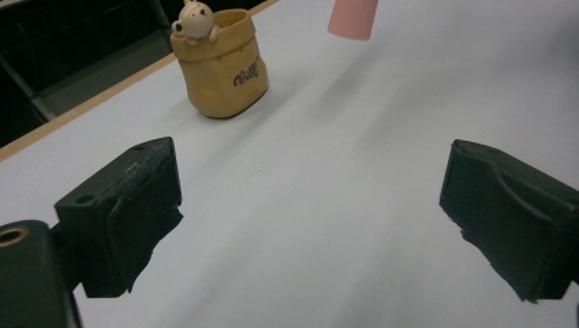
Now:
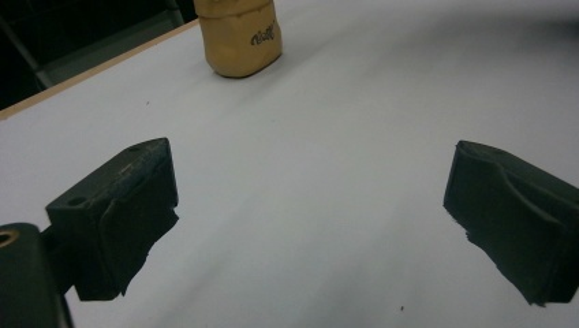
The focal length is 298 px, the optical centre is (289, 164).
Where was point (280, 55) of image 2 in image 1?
[267, 90]
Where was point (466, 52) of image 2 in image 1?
[460, 80]
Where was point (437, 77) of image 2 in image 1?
[431, 111]
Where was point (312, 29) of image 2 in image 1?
[299, 57]
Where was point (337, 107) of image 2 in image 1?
[327, 152]
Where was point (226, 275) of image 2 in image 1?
out of view
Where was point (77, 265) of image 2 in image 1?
on the gripper
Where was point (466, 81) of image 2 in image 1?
[462, 116]
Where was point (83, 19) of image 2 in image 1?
[77, 44]
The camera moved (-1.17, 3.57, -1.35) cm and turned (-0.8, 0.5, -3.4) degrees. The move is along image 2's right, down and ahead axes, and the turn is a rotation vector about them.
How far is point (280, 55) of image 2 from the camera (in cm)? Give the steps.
Same point in image 1: (267, 90)
Lens distortion: small
With the camera's turn undone = (267, 90) rotated by (0.8, -0.5, 3.4) degrees = (269, 84)
Shift in y = 84 - 55 = 29 px
Pixels from centre = 84 - 164 = -80 px
Depth = (focal length · move down - pixels from centre · move ahead) / shift = (298 · 3.57 - (-80) · (-1.35)) / 29 = (1063.86 - 108) / 29 = 955.86 / 29 = 33.0 cm
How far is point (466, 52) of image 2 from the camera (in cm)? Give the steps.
Same point in image 1: (460, 80)
Lens distortion: small
With the camera's turn undone = (460, 80) rotated by (0.8, -0.5, 3.4) degrees = (462, 86)
Shift in y = 86 - 52 = 34 px
Pixels from centre = 86 - 164 = -78 px
Depth = (focal length · move down - pixels from centre · move ahead) / shift = (298 · 3.57 - (-78) · (-1.35)) / 34 = (1063.86 - 105.3) / 34 = 958.56 / 34 = 28.2 cm
